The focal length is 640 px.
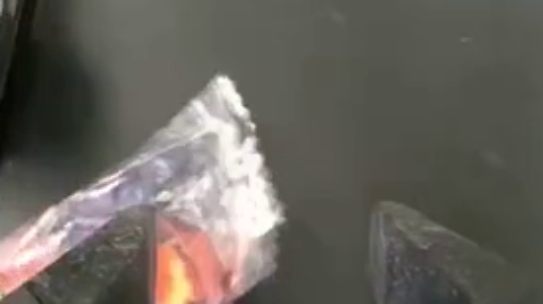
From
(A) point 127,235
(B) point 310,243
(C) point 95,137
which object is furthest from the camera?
(C) point 95,137

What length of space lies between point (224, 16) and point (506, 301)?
0.090 meters

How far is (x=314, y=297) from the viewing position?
0.383ft

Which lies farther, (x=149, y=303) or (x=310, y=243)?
(x=310, y=243)

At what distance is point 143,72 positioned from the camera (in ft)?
0.472

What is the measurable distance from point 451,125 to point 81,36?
0.089 metres

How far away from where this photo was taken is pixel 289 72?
0.437 feet

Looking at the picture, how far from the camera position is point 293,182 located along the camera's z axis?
12.5 centimetres

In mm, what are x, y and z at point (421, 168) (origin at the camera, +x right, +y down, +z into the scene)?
(27, 3, 119)

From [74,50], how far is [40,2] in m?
0.021

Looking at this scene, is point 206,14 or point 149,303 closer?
point 149,303

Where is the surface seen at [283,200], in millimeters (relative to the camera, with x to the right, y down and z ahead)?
(2, 9, 125)

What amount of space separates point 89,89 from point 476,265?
98 mm

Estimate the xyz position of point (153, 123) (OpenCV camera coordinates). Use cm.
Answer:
(-2.6, -0.6, 13.9)

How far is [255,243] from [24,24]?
89 millimetres

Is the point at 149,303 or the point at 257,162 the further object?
the point at 257,162

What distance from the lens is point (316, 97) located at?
0.425 feet

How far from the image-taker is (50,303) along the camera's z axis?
0.066 metres

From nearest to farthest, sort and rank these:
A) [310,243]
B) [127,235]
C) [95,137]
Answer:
[127,235], [310,243], [95,137]

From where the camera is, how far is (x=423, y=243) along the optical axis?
0.092 meters

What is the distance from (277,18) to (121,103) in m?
0.040

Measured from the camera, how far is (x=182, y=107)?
13.8 centimetres

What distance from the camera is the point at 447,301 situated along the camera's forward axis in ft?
0.280
